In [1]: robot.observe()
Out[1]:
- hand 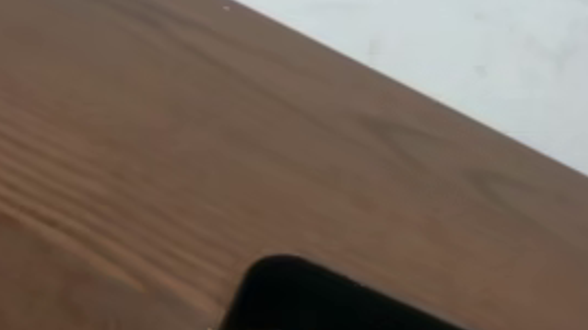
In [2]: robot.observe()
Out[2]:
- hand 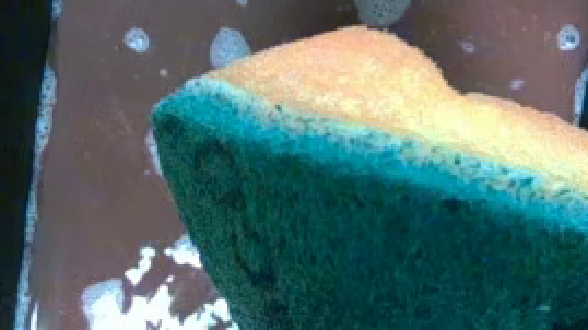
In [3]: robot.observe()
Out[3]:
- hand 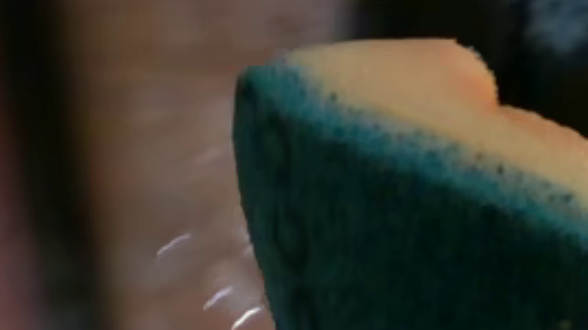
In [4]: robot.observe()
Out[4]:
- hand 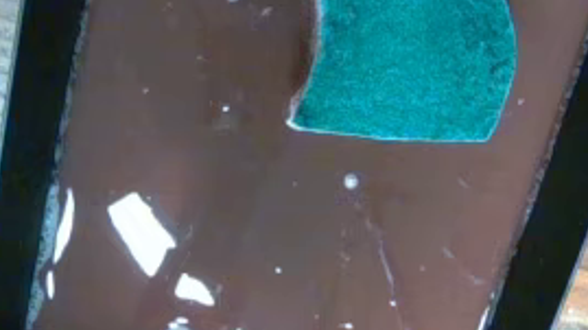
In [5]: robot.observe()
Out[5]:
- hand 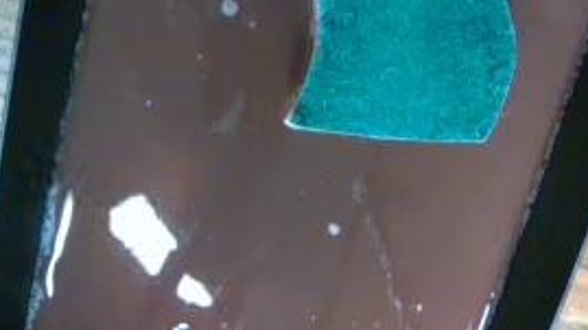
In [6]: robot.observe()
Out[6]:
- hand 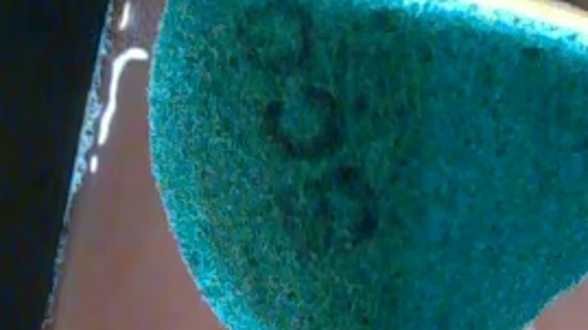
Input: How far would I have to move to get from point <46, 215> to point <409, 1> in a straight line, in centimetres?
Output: 13.6
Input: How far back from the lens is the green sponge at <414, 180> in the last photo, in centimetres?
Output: 7.7
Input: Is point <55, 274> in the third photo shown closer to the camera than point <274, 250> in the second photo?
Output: No
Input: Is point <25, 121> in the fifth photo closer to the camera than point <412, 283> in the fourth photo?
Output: Yes
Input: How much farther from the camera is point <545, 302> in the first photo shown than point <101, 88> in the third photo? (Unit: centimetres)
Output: 23.7
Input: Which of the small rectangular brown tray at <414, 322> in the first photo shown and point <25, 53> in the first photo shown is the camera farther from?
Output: point <25, 53> in the first photo shown
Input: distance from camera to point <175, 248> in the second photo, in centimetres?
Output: 23.8
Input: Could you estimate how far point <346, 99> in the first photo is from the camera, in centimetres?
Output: 53.2
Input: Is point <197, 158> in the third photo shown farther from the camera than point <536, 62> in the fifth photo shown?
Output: No
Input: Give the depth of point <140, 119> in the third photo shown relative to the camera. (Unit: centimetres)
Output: 18.5
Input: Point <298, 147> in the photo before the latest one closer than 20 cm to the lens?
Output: No
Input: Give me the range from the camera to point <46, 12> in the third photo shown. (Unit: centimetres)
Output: 17.9
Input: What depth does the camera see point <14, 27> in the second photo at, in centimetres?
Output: 21.6
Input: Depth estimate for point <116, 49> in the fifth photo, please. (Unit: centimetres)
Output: 24.7
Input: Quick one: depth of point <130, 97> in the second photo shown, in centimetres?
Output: 23.1
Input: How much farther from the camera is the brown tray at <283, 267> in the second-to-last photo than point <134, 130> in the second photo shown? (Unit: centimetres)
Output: 3.7
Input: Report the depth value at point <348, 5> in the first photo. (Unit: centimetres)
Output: 56.8
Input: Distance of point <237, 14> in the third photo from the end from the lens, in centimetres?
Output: 24.4
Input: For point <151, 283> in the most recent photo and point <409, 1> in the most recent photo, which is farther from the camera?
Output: point <151, 283> in the most recent photo
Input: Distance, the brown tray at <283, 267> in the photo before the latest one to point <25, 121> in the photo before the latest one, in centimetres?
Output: 10.2
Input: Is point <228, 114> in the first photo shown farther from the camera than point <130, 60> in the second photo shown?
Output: Yes
